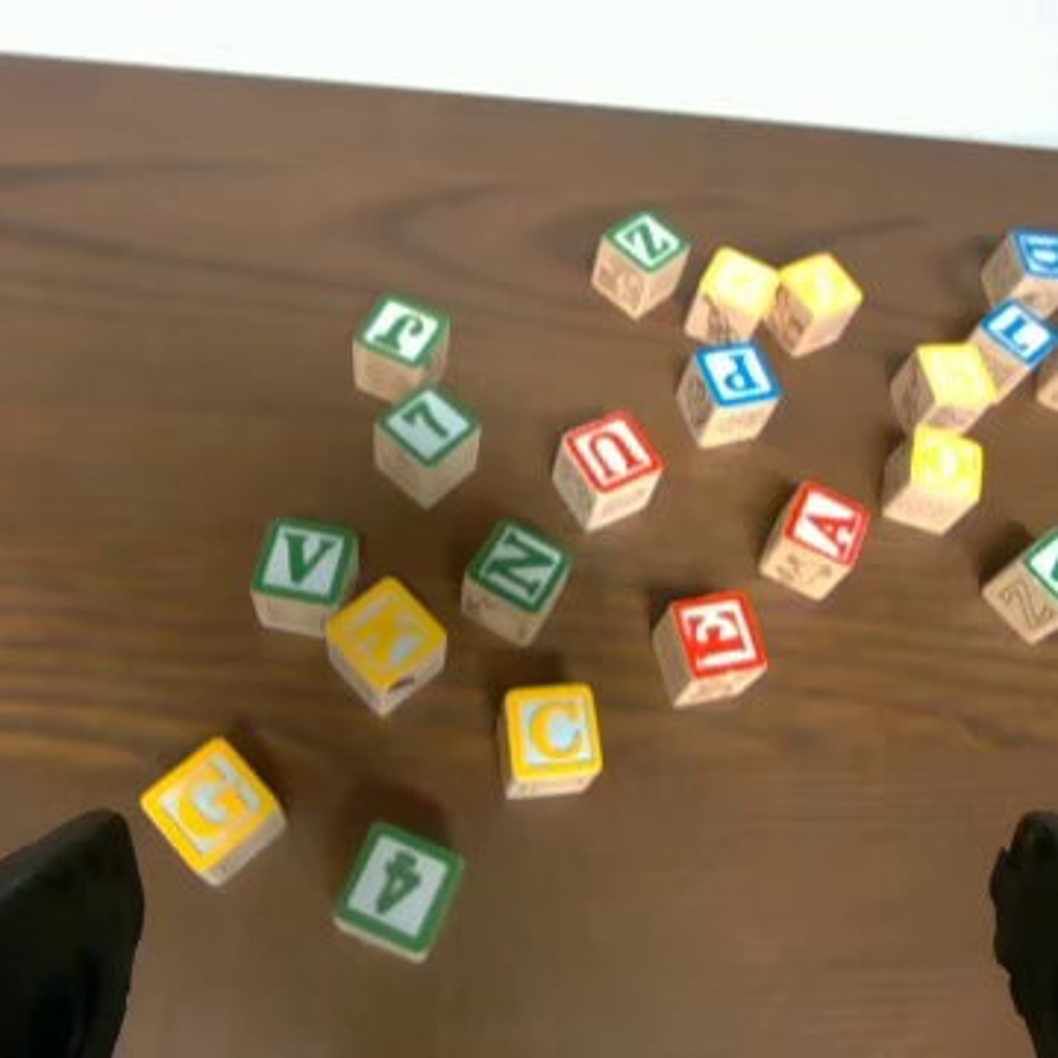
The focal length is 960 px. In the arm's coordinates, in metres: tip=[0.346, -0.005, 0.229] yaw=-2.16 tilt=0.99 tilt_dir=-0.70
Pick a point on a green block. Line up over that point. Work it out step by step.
Green block: pixel (401, 883)
Where the gripper would land: (433, 1008)
Offset right in the picture ≈ -0.014 m
Offset up in the picture ≈ 0.032 m
Picture right, in the arm's axes = (cos(yaw), sin(yaw)) = (cos(-2.16), sin(-2.16)) = (-0.556, -0.831)
Picture up, in the arm's axes = (-sin(yaw), cos(yaw)) = (0.831, -0.556)
Move = offset right · picture right + offset up · picture up = -0.014 · (-0.556, -0.831) + 0.032 · (0.831, -0.556) = (0.034, -0.006) m
New position = tip + move = (0.346, -0.005) + (0.034, -0.006) = (0.380, -0.011) m
Distance to move = √(0.034² + (-0.006)²) = 0.035 m
Lined up before the move (within 0.02 m)? 0.035 ≥ 0.02, so no
